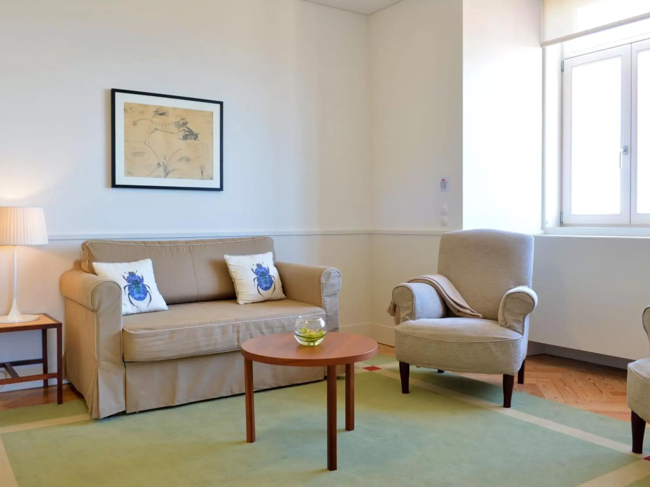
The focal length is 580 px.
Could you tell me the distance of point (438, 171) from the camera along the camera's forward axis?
4.36 metres

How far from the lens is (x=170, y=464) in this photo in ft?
7.78

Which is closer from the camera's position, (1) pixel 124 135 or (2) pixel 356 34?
(1) pixel 124 135

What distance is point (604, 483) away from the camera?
2229 mm

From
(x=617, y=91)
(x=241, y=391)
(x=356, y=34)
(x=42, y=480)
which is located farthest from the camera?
(x=356, y=34)

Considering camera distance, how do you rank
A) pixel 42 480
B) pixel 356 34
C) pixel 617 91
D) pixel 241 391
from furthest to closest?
pixel 356 34 > pixel 617 91 > pixel 241 391 > pixel 42 480

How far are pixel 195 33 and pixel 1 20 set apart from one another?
123cm

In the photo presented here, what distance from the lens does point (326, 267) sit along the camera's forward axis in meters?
3.62

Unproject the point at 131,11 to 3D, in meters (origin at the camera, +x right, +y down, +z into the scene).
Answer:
(-1.29, -1.55, 3.82)

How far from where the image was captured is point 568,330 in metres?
4.05

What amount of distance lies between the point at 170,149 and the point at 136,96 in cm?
41

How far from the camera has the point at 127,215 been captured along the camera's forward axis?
3.84 m

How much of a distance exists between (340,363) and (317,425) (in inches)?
23.9

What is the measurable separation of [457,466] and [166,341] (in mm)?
1555

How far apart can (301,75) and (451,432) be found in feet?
9.94

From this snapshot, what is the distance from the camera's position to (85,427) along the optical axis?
9.16ft

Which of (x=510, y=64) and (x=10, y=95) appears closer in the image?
(x=10, y=95)

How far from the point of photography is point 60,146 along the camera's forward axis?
360cm

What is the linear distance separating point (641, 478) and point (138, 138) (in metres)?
3.35

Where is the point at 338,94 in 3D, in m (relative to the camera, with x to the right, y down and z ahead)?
(0.11, -1.24, 4.83)

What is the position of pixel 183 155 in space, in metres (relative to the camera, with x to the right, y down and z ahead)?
(-0.99, -0.62, 4.01)

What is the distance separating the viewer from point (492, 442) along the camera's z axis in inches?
103

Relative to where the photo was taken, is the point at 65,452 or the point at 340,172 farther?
the point at 340,172
